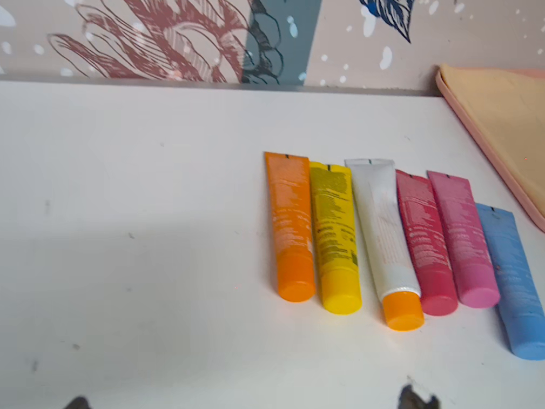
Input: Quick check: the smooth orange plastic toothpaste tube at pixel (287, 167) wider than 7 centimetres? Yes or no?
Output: No.
